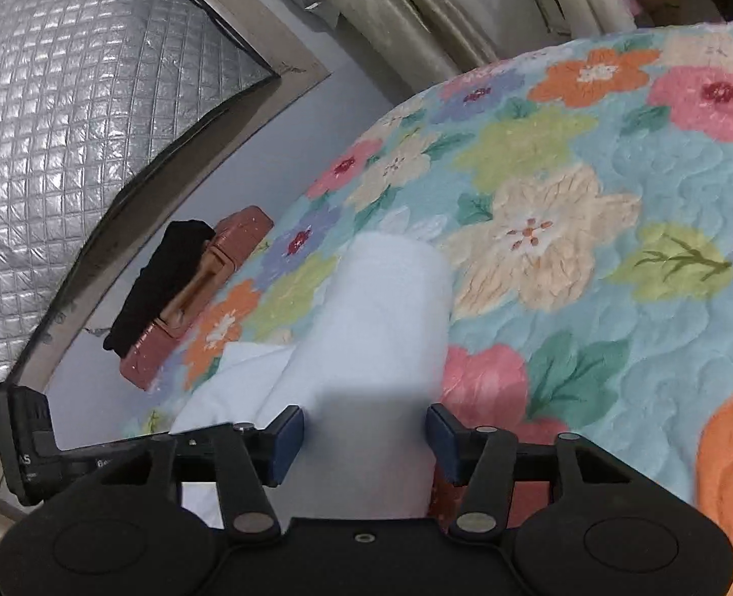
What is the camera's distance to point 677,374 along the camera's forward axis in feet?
0.362

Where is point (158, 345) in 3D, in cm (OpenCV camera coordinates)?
(-37.4, 7.9, 60.6)

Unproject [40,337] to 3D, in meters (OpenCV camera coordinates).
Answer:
(-0.822, 0.078, 0.690)

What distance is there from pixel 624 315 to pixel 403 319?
0.104 m

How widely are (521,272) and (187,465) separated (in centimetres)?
20.0

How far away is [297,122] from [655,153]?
1.018 m

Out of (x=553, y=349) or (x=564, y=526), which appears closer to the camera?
(x=564, y=526)

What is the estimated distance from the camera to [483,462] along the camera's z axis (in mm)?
77

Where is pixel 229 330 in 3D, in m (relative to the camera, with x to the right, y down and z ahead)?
(-0.175, 0.040, 0.463)

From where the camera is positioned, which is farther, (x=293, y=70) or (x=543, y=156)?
(x=293, y=70)

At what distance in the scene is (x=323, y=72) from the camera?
1.051 metres

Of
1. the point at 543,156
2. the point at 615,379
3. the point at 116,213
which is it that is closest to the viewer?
the point at 615,379

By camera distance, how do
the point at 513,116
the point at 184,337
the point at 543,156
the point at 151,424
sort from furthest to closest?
the point at 184,337 → the point at 151,424 → the point at 513,116 → the point at 543,156

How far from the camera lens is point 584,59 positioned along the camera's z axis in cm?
36.5

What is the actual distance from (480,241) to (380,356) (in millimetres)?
150

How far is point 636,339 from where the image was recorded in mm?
134

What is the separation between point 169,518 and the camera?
50 mm

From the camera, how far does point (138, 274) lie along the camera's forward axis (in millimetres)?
829

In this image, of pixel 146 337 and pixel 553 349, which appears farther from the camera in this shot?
pixel 146 337

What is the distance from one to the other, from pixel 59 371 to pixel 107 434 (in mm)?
215

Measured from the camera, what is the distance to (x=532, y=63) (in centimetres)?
44.5

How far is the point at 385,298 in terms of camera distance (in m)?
0.164

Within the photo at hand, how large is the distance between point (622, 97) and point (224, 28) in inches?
42.26
